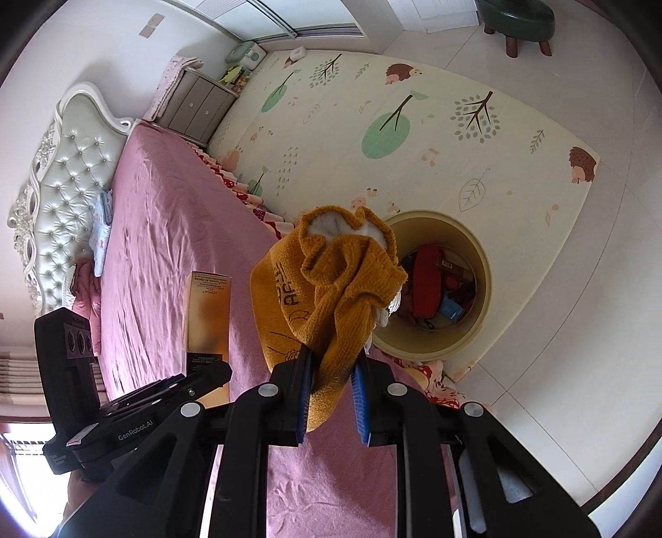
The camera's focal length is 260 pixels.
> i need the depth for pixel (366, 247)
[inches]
About 4.0 in
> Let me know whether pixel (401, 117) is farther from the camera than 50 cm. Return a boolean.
True
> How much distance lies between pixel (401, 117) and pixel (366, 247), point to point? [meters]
About 0.871 m
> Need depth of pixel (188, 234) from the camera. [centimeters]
About 44.1 cm
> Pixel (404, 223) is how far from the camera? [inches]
About 19.2 in
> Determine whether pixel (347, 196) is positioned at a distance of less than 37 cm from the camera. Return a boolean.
False
